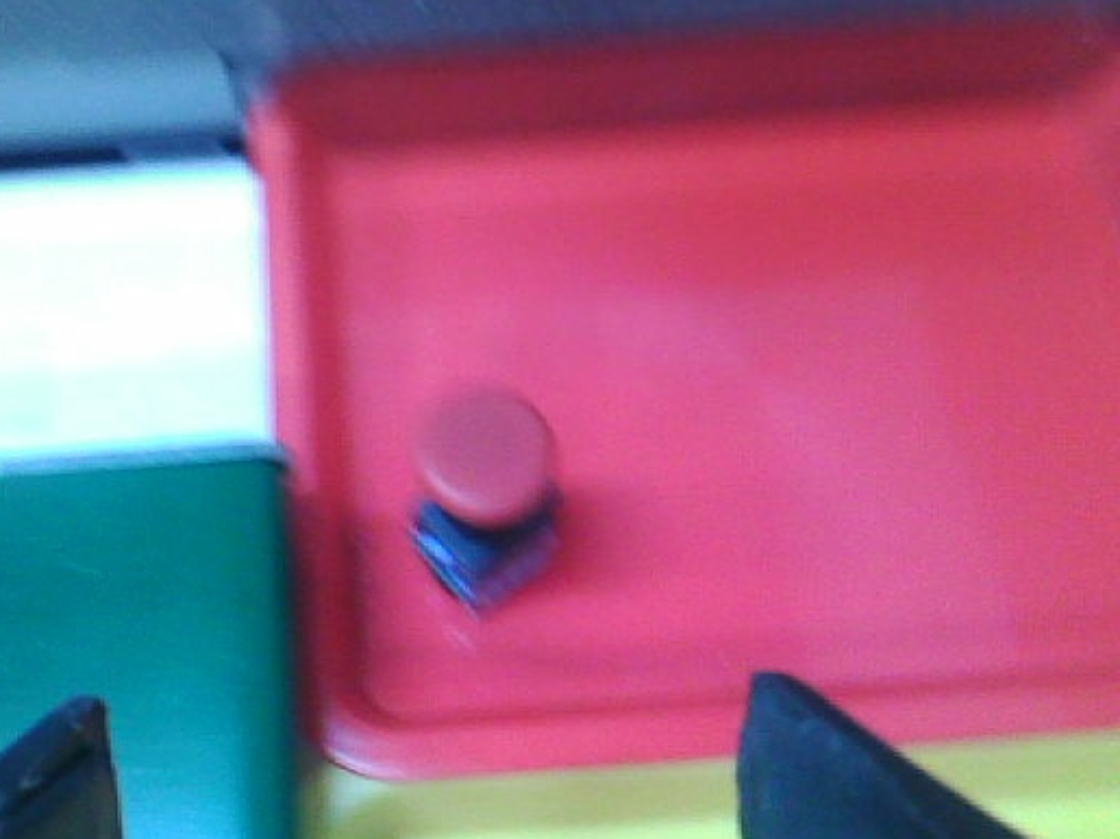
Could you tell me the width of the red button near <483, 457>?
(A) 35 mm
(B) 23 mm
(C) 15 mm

A

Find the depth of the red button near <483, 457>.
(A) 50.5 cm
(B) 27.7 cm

B

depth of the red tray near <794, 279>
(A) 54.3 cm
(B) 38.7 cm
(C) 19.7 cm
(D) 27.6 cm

B

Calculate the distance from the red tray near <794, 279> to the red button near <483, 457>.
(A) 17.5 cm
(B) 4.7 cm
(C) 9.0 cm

A

